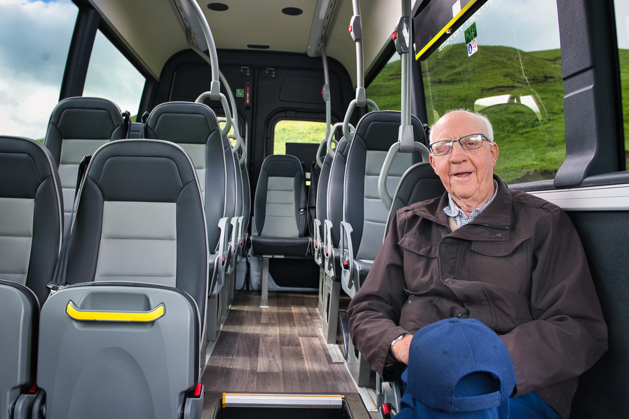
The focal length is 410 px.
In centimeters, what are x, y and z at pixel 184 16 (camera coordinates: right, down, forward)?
(-141, -209, 443)

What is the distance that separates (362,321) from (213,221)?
5.12ft

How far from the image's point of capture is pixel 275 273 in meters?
4.78

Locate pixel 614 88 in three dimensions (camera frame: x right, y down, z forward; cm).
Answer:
(96, -39, 131)

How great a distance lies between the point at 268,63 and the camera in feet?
17.5

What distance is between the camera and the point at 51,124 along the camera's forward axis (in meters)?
2.52

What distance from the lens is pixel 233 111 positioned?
4074 millimetres

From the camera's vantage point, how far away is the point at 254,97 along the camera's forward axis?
5258 millimetres

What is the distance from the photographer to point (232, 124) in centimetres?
290

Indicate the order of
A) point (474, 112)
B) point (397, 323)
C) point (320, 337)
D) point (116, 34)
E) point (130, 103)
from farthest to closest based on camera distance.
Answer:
point (130, 103) > point (116, 34) > point (320, 337) > point (474, 112) > point (397, 323)

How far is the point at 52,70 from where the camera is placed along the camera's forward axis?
3.18 meters

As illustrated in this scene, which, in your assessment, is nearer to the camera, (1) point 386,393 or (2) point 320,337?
(1) point 386,393

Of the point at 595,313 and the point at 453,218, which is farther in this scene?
the point at 453,218

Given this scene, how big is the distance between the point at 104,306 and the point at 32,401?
0.36 m

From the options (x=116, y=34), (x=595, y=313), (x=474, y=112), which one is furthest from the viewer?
(x=116, y=34)

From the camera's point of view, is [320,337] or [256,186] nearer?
[320,337]

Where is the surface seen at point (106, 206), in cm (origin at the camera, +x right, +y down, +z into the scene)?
(-74, -1, 146)

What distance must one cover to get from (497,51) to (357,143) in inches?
36.9

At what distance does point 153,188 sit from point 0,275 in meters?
0.62

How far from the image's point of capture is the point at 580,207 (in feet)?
3.83

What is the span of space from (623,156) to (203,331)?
1.51 m

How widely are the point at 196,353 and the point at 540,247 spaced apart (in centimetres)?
104

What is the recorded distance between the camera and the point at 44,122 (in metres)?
3.09
